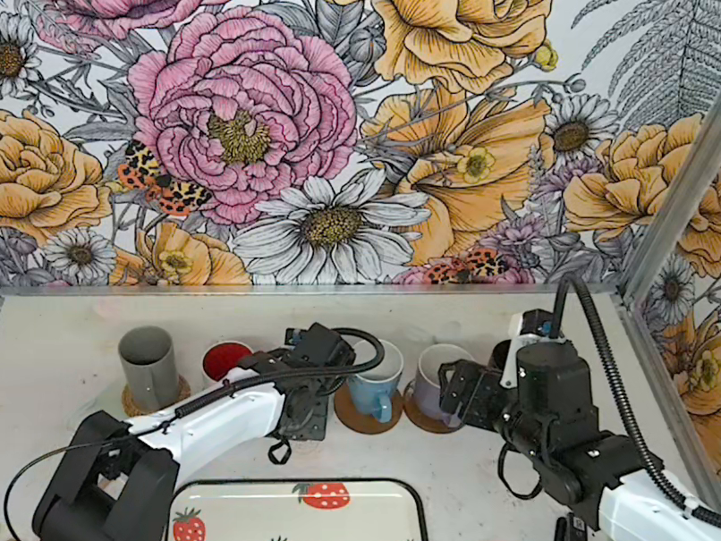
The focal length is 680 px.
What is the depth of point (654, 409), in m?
1.091
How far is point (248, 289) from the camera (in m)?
1.293
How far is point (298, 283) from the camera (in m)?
1.293
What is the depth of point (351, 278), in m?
1.286
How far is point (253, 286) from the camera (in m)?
1.291
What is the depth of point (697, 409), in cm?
110.6
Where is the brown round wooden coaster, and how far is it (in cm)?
(412, 412), 107.7 cm
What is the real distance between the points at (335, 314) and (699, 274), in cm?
60.0
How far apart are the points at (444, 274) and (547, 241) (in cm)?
19.0
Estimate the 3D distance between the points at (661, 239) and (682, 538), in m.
0.821
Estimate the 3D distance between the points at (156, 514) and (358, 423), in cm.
55.0
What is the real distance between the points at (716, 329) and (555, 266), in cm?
29.5
